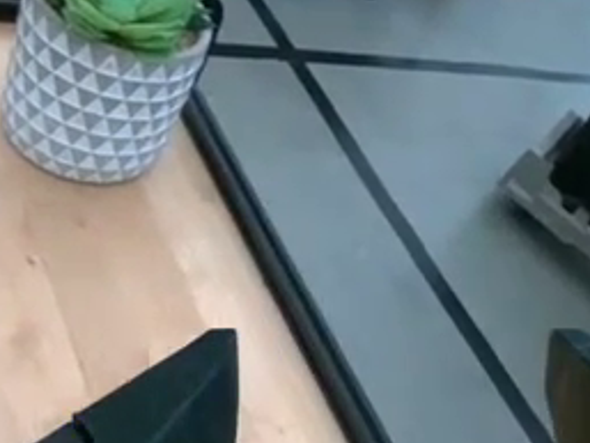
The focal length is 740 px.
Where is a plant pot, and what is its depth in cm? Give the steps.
Pixel: (92, 97)
Opposite edges: (11, 55), (176, 119)
Size in pixels = √((176 − 11)² + (119 − 55)²) = 177 px
Real size ≈ 11.9 cm
Distance = focal length × real size ÷ size in pixels = 740 × 11.9 ÷ 177 = 49.8 cm
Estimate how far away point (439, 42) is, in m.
3.027
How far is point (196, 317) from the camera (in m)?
0.522
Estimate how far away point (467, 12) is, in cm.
337.8
